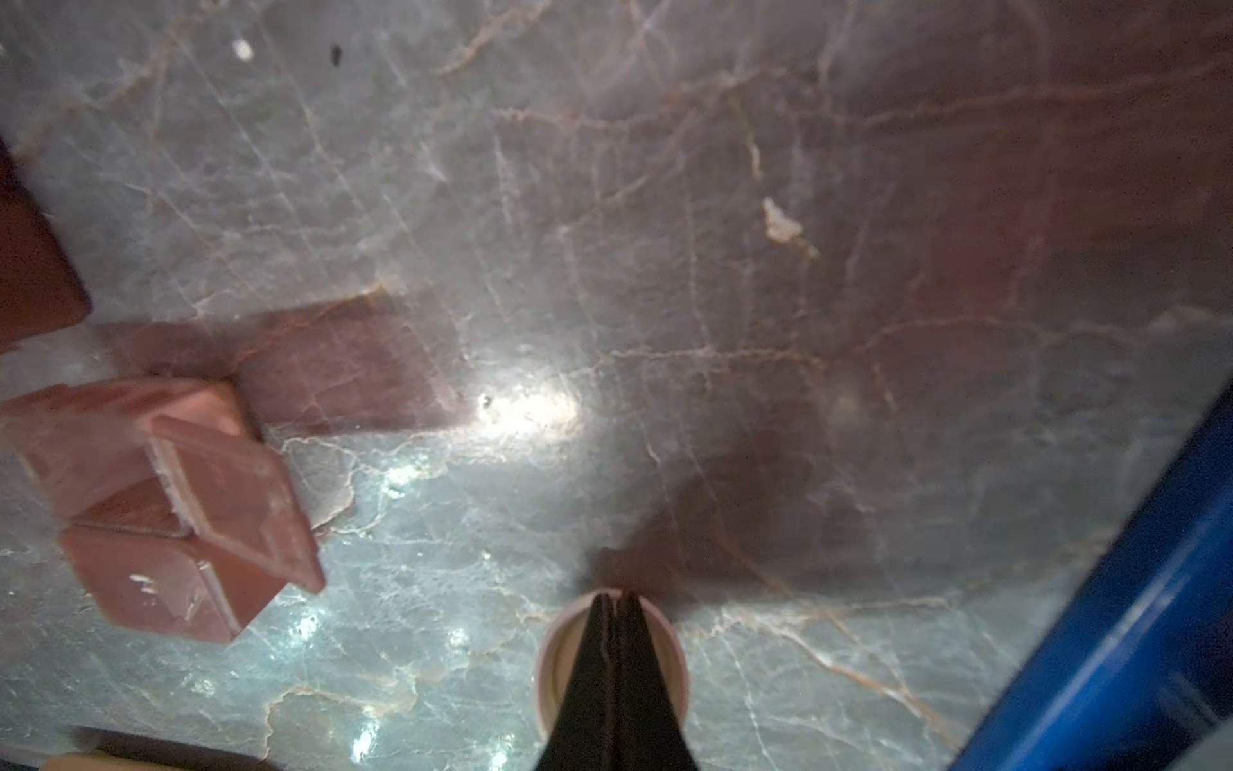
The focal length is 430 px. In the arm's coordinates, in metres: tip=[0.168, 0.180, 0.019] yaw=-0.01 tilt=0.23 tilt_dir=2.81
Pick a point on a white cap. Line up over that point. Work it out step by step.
White cap: pixel (672, 660)
Where the gripper would land: (614, 582)
Offset right in the picture ~ 0.015 m
Offset up in the picture ~ -0.017 m
Picture right, in the arm's axes = (cos(yaw), sin(yaw)) = (cos(-0.01), sin(-0.01)) = (1.000, -0.010)
Picture up, in the arm's axes = (-sin(yaw), cos(yaw)) = (0.010, 1.000)
Move = offset right * picture right + offset up * picture up = 0.015 * (1.000, -0.010) + (-0.017) * (0.010, 1.000) = (0.015, -0.017) m
Target = tip + move = (0.168, 0.180) + (0.015, -0.017) = (0.183, 0.163) m
Distance to move = sqrt(0.015**2 + (-0.017)**2) = 0.023 m
Lined up already (within 0.02 m)? 0.023 >= 0.02, so no
